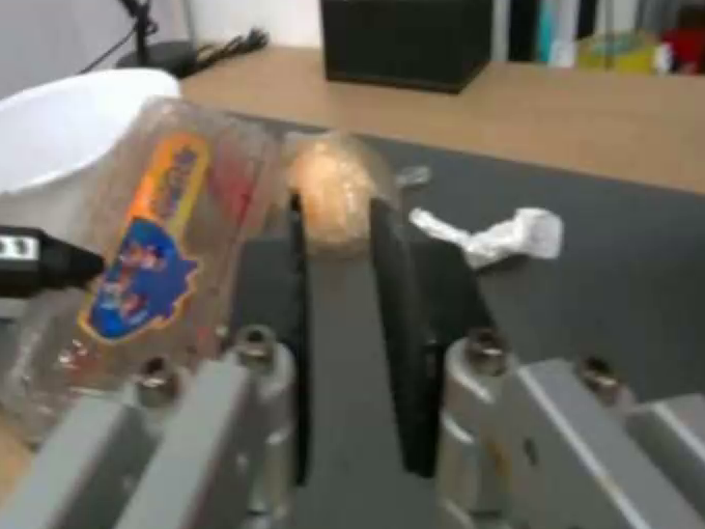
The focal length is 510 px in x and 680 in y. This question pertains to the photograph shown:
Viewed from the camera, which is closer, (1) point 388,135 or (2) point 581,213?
(2) point 581,213

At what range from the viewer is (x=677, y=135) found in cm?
48.8

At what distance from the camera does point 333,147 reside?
38.7 cm

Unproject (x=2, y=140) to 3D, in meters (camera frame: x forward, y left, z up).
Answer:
(0.443, 0.333, 0.088)

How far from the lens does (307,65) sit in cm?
79.2

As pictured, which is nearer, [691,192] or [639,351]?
[639,351]

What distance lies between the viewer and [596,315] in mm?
325

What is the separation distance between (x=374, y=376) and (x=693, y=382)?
16.5 centimetres

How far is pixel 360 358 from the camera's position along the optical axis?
312 mm

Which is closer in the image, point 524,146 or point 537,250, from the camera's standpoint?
point 537,250

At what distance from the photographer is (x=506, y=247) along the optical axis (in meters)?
0.35

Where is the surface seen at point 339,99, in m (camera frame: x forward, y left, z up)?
(0.671, 0.018, 0.166)

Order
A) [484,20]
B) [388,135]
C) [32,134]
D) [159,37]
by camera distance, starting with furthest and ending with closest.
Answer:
[159,37] → [484,20] → [388,135] → [32,134]

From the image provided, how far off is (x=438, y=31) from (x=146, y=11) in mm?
518

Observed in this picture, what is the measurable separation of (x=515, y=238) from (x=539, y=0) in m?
0.59

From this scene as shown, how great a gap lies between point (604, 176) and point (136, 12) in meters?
0.75

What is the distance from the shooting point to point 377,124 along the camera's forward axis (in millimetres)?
591

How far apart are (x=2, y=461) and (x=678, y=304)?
16.09 inches

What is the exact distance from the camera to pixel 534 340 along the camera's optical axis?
314 mm

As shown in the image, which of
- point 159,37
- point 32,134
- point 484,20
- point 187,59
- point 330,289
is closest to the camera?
point 330,289

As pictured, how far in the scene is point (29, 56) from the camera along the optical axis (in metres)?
1.08

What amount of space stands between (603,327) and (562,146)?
216 mm

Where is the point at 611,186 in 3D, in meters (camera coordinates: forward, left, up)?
(0.432, -0.209, 0.049)
